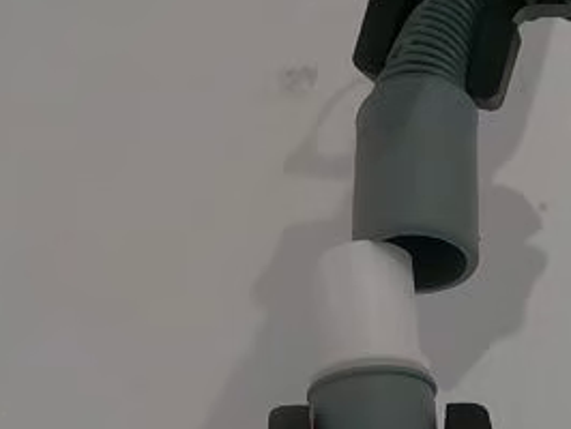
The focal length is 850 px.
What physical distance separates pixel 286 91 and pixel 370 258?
0.266 m

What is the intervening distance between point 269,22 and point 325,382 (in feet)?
1.078

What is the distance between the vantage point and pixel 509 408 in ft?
0.894

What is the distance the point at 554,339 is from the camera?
11.13 inches

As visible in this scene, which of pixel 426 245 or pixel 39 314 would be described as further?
pixel 39 314

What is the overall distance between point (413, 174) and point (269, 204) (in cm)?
21.7

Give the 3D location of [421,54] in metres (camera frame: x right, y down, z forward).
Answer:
(0.030, -0.034, 0.188)

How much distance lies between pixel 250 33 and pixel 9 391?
22.1cm

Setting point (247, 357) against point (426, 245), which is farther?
point (247, 357)

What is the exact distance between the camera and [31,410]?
36.1 centimetres

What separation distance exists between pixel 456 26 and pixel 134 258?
0.243 metres

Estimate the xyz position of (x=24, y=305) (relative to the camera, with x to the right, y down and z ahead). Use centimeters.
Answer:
(-12.1, 4.3, 40.2)

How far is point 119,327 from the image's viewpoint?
0.377 meters

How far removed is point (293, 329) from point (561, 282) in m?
0.111

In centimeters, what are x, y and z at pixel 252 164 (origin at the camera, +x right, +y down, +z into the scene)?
(-1.5, -2.3, 41.2)

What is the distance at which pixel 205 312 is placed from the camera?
367mm

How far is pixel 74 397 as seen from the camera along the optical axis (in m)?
0.360

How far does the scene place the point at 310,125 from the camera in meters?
0.413

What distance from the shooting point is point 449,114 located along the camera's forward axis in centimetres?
18.4

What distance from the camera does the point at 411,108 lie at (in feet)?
0.605
